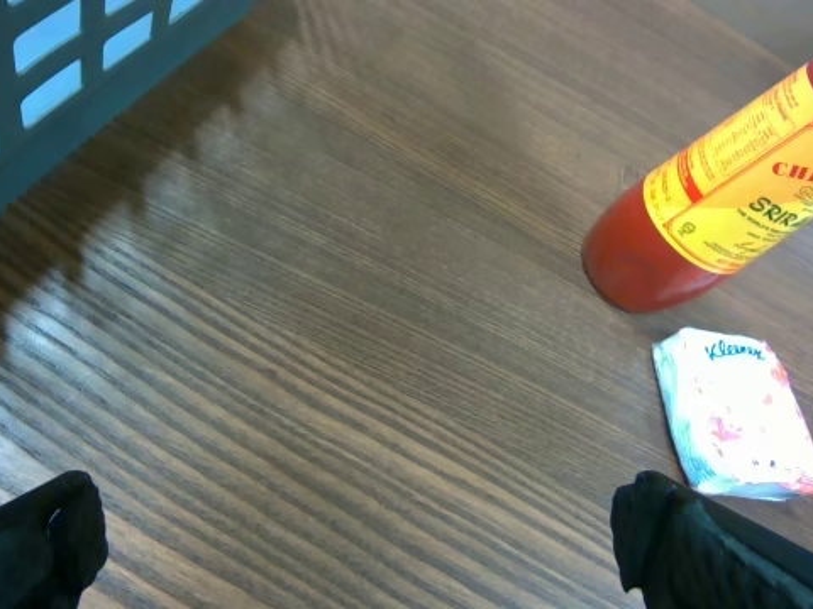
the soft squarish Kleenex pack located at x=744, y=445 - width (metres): 0.058
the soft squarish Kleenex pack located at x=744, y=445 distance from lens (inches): 9.2
